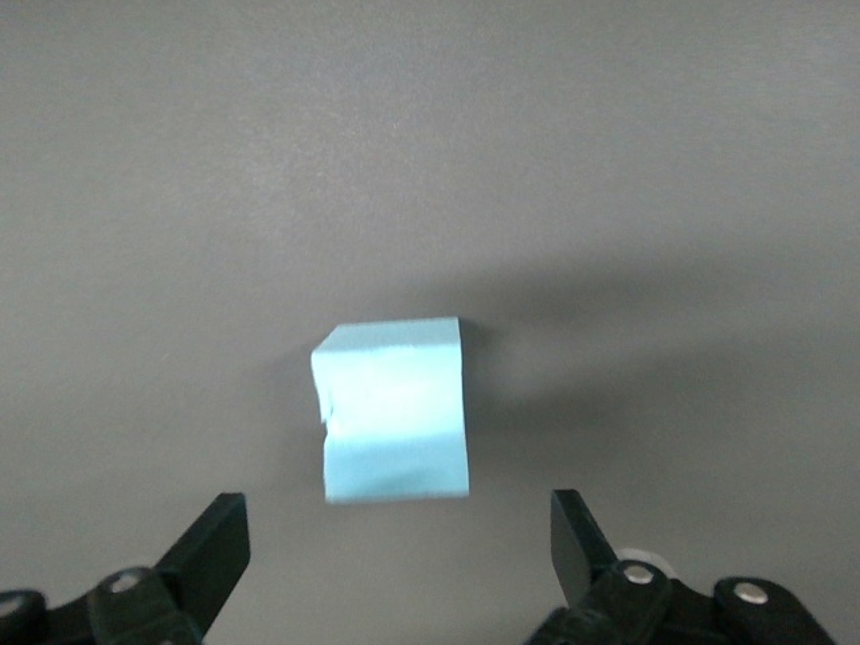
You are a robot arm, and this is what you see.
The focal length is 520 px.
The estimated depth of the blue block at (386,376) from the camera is 7.7 in.
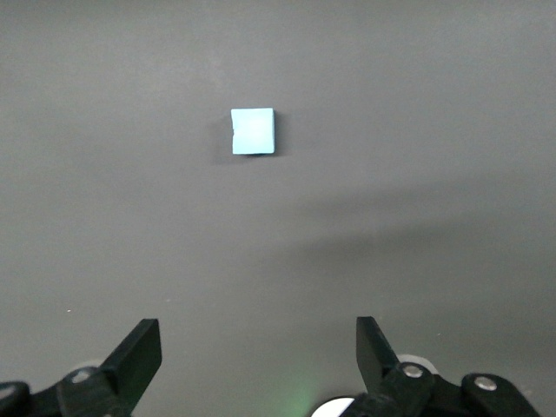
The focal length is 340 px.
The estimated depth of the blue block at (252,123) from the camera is 18.9 in.
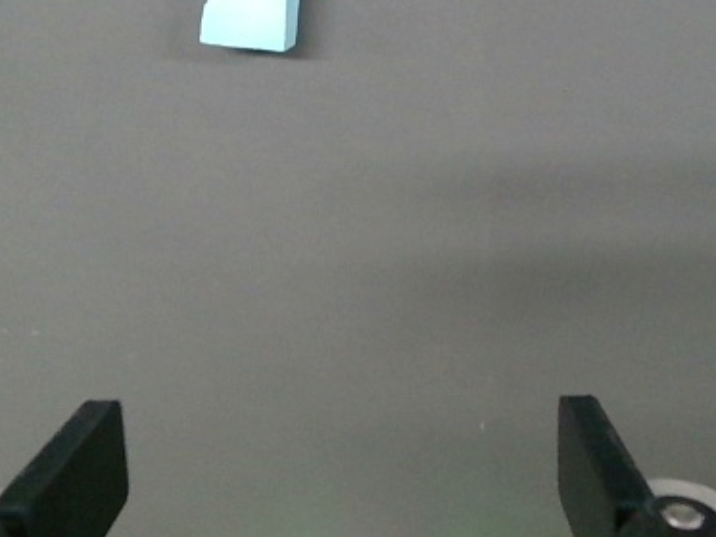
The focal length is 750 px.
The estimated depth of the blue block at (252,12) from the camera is 20.1 in.
